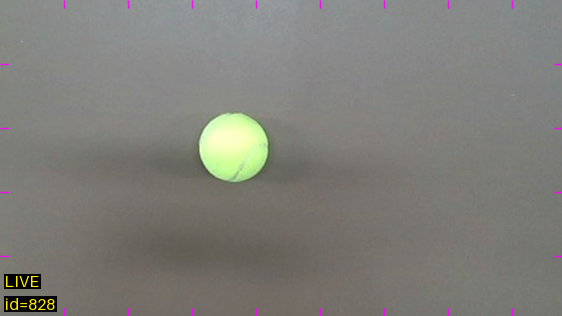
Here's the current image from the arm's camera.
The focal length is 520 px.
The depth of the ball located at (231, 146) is 47.5 cm.
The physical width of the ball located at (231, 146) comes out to 6.6 cm.
